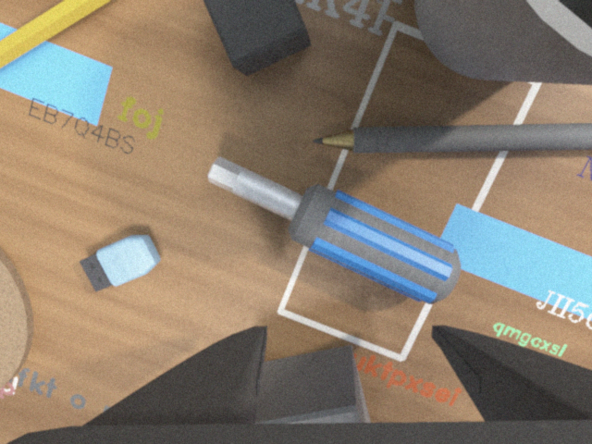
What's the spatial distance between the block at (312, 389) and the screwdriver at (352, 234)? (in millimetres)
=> Approx. 57 mm.
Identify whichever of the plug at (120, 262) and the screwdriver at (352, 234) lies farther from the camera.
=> The plug.
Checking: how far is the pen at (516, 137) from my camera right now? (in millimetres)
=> Approx. 143 mm.
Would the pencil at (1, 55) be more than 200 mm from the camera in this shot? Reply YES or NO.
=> NO.
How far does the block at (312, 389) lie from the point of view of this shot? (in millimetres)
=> Approx. 150 mm.
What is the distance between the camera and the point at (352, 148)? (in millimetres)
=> Approx. 151 mm.
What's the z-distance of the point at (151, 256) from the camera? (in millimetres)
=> Approx. 167 mm.
